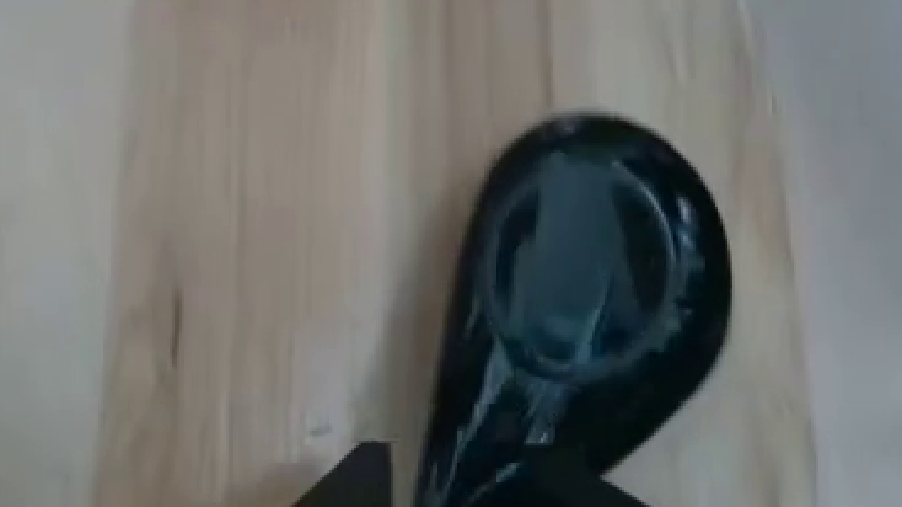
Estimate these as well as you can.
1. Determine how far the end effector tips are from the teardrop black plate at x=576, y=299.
The fingertips are 3.5 cm from the teardrop black plate at x=576, y=299.
